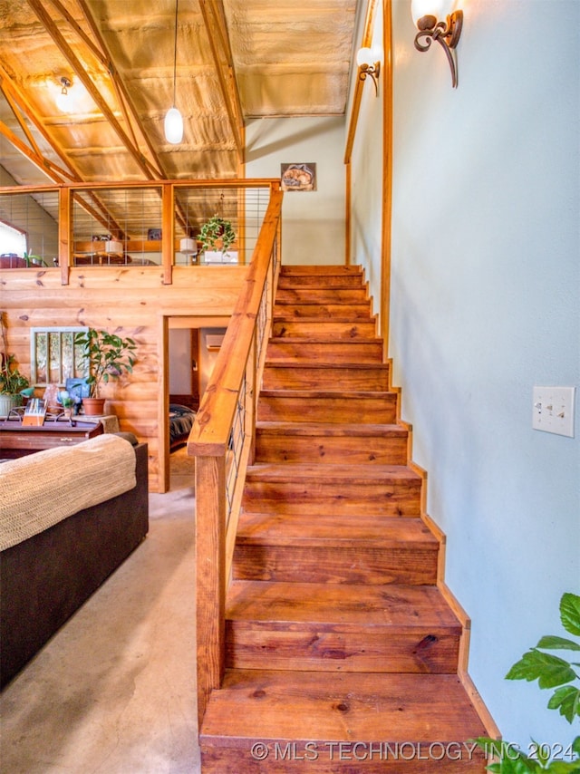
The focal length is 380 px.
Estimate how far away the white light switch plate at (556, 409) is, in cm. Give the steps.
Edges: (553, 386), (553, 434)
Real span ≈ 11.1 cm
Span in the image = 434 - 386 = 48 px
Depth = focal length × real span / span in the image = 380 × 11.1 / 48 = 87.9 cm
